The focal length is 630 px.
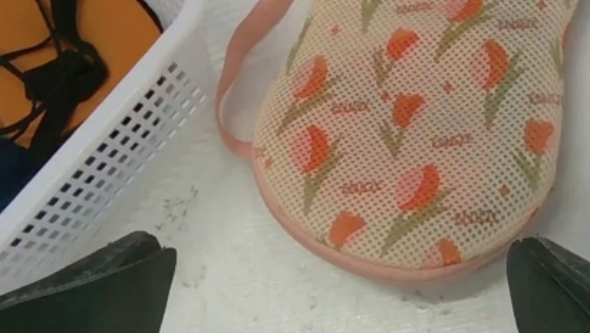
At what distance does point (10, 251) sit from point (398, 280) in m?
0.225

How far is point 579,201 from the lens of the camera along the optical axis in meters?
0.338

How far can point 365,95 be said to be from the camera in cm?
36.9

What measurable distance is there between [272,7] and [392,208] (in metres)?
0.201

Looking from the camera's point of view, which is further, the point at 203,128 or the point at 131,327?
the point at 203,128

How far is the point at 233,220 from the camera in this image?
41.6 cm

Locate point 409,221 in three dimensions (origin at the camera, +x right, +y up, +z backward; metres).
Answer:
(0.061, -0.029, -0.324)

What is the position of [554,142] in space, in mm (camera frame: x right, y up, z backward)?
(139, 13, -322)

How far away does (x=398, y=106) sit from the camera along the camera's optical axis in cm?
36.1

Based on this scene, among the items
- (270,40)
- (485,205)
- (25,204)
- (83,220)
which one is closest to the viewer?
(485,205)

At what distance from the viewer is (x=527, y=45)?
342mm

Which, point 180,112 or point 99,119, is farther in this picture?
point 180,112

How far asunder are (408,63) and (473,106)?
5.0 centimetres

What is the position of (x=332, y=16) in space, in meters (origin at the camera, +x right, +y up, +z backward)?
(0.024, 0.094, -0.392)

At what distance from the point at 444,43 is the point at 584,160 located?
0.106 m

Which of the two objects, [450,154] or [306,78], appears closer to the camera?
[450,154]

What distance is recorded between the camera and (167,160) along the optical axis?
1.494 ft

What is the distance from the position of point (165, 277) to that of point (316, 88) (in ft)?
0.801

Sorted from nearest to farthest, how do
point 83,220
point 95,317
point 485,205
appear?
point 95,317 < point 485,205 < point 83,220

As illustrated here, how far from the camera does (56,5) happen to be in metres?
0.449

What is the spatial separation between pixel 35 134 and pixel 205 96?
117 mm

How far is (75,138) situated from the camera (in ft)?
1.135

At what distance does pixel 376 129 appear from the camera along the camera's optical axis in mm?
358
